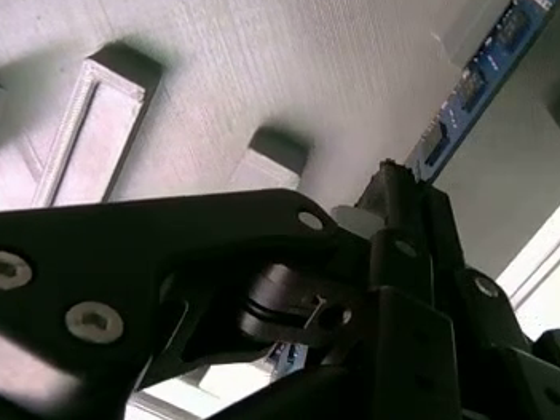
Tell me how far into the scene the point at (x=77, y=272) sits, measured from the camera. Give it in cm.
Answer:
8.3 centimeters.
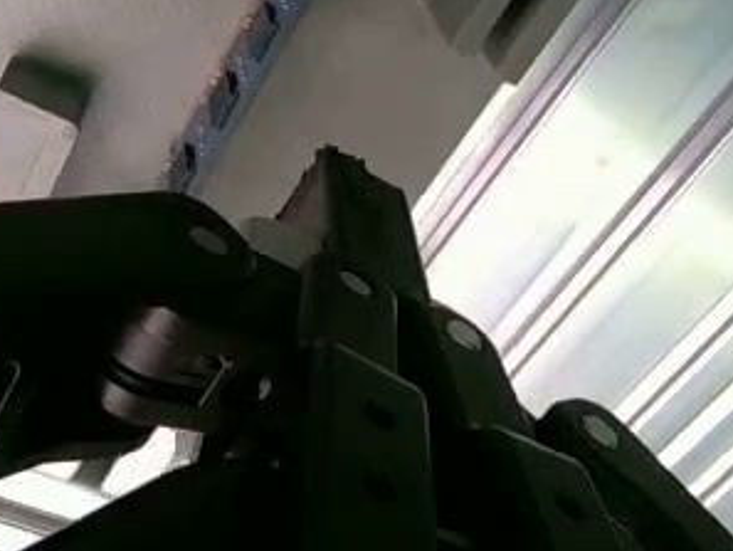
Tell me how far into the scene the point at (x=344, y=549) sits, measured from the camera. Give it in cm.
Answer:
7.7 centimeters.
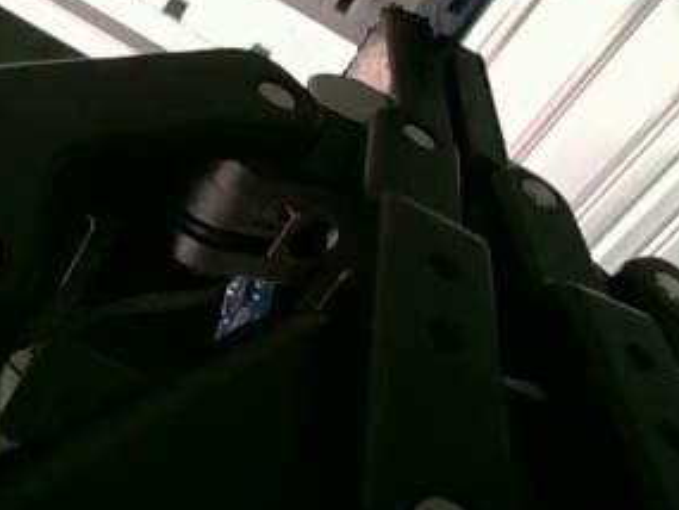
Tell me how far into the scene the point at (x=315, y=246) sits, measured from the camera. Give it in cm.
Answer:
11.8 centimeters.
